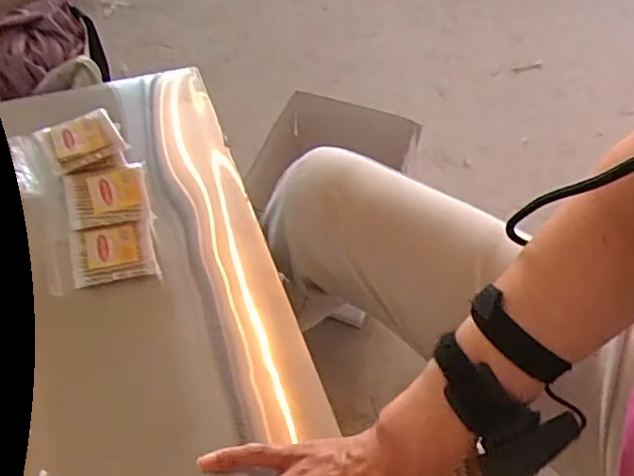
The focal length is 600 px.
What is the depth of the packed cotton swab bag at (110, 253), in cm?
54.4
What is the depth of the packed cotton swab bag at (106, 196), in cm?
55.7
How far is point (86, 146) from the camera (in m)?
0.562
